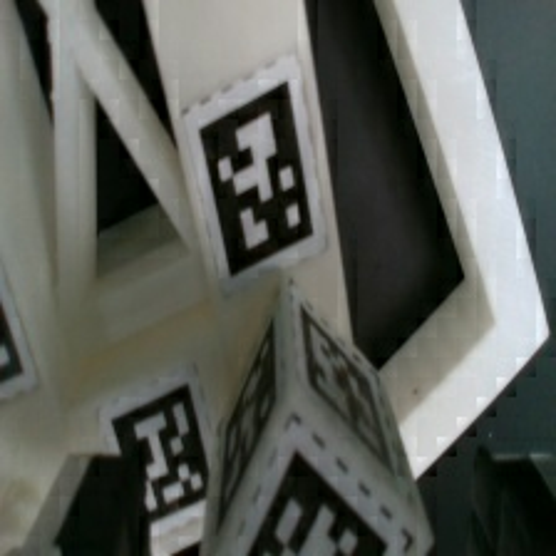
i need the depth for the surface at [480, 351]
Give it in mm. 177 mm.
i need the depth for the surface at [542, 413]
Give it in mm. 223 mm.
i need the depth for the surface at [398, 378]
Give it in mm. 199 mm.
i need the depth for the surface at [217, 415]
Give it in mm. 96 mm.
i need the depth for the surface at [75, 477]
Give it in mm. 72 mm.
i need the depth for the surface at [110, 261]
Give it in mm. 113 mm.
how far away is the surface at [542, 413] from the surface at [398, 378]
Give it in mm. 94 mm.
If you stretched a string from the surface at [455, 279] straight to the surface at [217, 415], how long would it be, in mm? 150 mm.
